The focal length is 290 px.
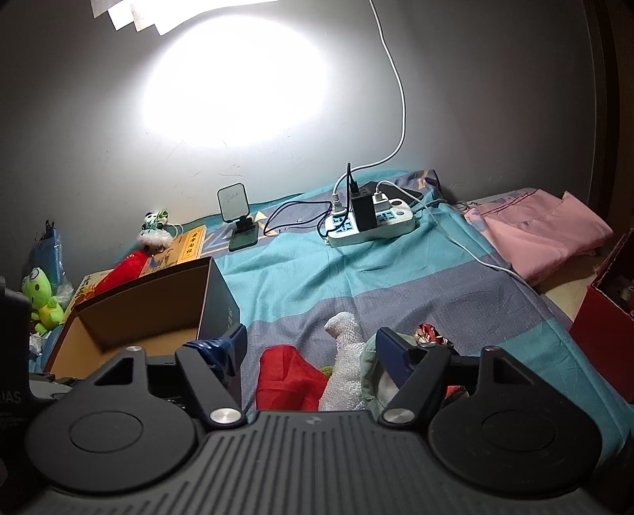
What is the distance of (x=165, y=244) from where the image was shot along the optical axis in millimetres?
748

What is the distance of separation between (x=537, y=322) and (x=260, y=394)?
35.0cm

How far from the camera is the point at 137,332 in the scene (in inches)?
18.71

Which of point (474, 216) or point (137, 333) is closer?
point (137, 333)

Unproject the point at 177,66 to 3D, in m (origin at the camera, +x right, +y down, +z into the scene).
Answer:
(-0.345, -0.478, 0.566)

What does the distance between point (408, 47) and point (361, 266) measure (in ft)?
1.961

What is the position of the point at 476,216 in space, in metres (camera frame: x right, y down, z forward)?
(0.375, -0.096, 0.613)

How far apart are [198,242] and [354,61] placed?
0.613 meters

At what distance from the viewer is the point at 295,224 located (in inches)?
26.90

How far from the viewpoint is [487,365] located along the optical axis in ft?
0.232

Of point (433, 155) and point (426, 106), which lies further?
point (433, 155)

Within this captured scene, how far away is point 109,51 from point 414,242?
893 millimetres

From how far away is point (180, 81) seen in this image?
589 millimetres

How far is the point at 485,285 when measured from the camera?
376 millimetres

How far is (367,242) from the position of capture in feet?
1.761

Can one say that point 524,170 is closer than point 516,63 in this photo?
No

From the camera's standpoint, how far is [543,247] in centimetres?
48.0

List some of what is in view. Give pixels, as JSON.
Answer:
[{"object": "red box", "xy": [606, 325]}]
